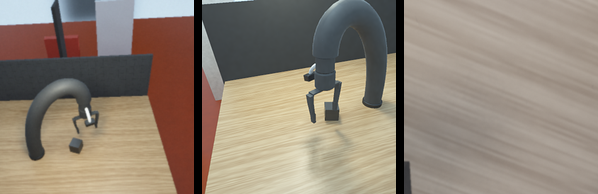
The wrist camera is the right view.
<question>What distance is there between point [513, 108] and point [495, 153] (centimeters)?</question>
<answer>About 2.9 cm, straight-line.</answer>
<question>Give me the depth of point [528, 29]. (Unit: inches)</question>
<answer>I'd say 8.1 in.</answer>
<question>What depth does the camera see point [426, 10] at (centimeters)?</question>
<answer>Close to 21.0 cm.</answer>
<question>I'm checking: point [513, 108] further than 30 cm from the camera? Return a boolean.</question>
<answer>false</answer>
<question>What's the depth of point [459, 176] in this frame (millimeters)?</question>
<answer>237 mm from the camera.</answer>
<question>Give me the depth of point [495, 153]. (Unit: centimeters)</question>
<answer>Roughly 22.9 cm from the viewpoint.</answer>
